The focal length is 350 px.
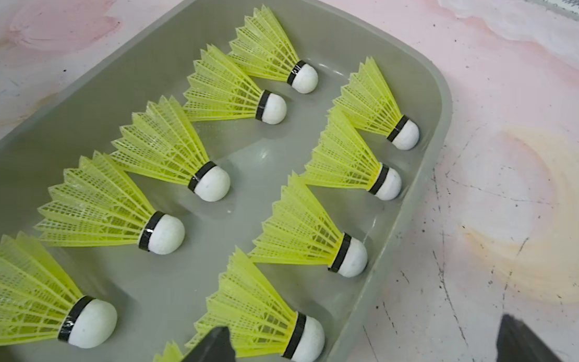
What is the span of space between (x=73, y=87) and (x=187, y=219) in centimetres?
12.1

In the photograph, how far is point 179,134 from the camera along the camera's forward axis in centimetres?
28.8

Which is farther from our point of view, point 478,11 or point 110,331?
point 478,11

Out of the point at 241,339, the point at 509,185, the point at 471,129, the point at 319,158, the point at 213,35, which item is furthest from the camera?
the point at 213,35

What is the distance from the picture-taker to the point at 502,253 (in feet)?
0.844

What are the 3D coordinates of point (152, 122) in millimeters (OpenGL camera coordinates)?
(-96, 41, -279)

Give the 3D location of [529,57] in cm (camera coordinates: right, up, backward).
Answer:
(26.6, 12.8, -33.6)

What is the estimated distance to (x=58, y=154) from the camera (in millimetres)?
302

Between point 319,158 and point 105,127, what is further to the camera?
point 105,127

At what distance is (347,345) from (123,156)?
202 millimetres

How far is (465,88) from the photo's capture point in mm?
328

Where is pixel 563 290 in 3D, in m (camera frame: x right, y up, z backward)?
(0.209, -0.080, -0.240)

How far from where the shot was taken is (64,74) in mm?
386

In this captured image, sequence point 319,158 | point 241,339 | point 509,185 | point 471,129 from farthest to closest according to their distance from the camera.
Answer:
point 471,129, point 509,185, point 319,158, point 241,339

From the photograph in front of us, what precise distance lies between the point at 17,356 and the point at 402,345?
0.820ft

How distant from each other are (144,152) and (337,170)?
14.0 centimetres

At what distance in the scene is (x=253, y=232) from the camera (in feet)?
0.950

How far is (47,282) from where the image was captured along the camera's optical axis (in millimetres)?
260

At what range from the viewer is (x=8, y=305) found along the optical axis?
251 mm

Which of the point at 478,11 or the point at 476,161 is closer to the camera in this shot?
the point at 476,161

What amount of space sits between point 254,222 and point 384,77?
0.163 meters

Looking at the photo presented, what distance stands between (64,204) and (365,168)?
200 mm

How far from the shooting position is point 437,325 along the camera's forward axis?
24.5 centimetres
